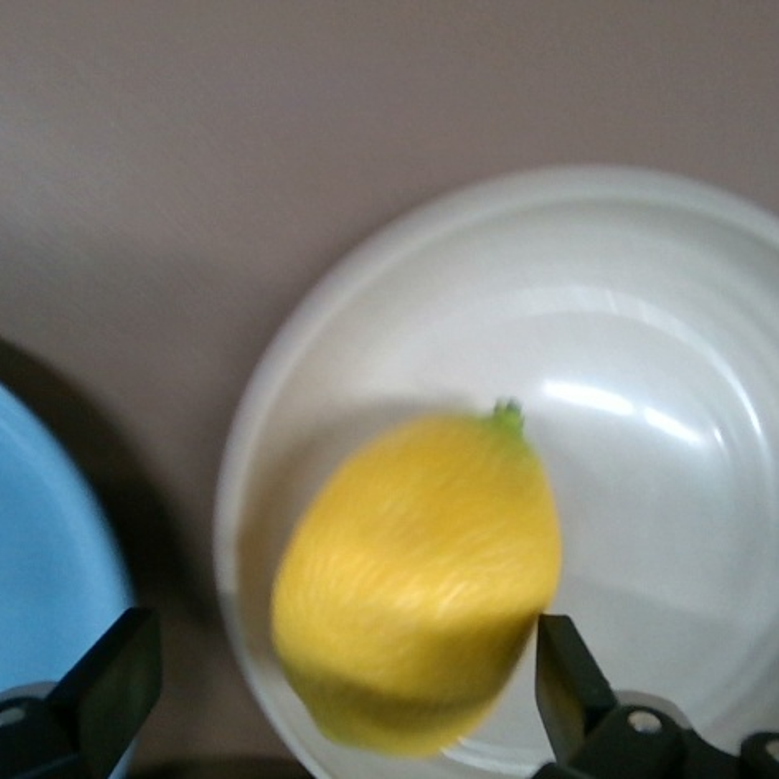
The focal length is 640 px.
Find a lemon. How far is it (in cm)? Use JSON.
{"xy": [420, 570], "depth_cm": 14.0}
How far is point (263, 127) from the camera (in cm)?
18.3
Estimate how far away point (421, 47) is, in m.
0.182
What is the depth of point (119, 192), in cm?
18.3
